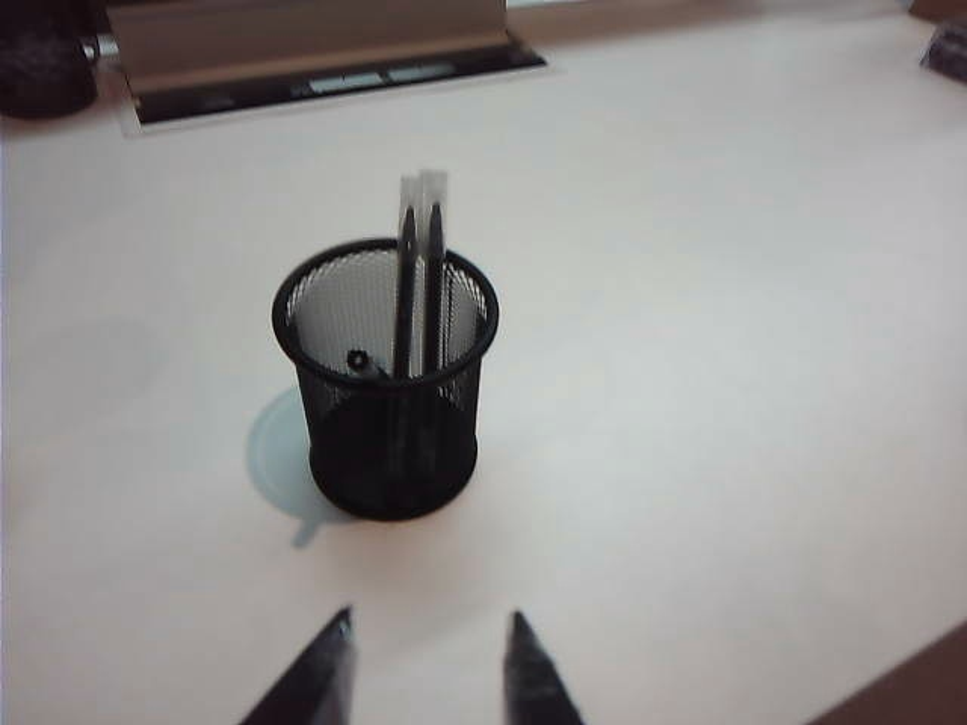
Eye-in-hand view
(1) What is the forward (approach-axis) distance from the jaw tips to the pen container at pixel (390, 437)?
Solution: 16.6 centimetres from the fingertips.
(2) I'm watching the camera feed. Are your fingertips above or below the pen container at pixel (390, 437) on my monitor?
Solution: In the picture, the fingertips are below the pen container at pixel (390, 437).
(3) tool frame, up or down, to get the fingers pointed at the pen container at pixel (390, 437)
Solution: You'd move down.
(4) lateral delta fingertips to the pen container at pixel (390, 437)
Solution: Close to 3.6 centimetres left.
